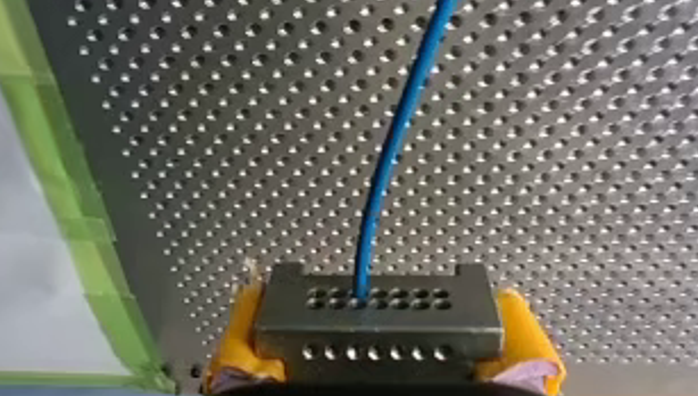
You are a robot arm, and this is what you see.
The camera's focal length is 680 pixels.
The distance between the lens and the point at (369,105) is 44.7 centimetres.
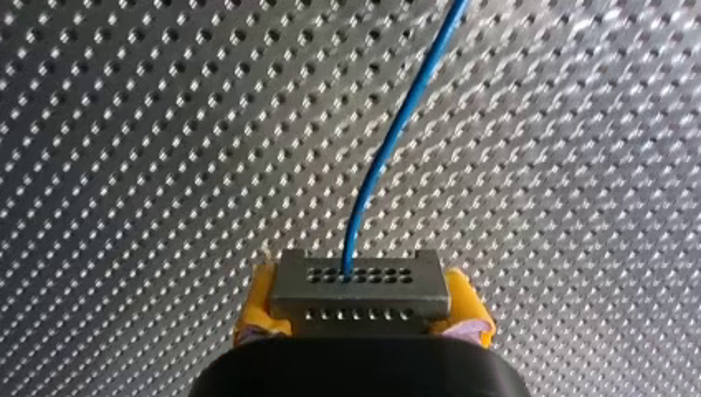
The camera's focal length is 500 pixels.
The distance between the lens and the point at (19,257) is 39.4 centimetres.
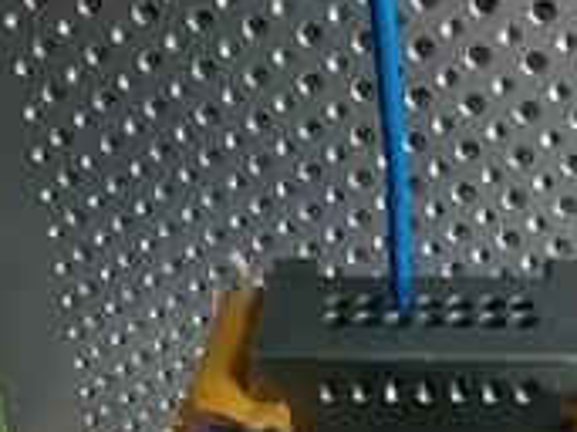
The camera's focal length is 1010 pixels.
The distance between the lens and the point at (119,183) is 42.9 centimetres.
